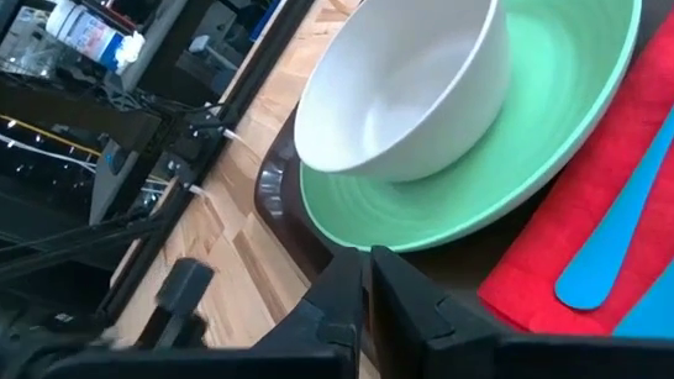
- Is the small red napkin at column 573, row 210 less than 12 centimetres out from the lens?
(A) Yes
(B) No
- B
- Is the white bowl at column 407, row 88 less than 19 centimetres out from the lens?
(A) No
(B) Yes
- A
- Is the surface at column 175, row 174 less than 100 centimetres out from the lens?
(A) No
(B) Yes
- B
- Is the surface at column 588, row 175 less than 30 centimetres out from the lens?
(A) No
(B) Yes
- B
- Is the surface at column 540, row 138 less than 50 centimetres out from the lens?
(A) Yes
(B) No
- A
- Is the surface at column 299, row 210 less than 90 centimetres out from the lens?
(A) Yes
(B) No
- A
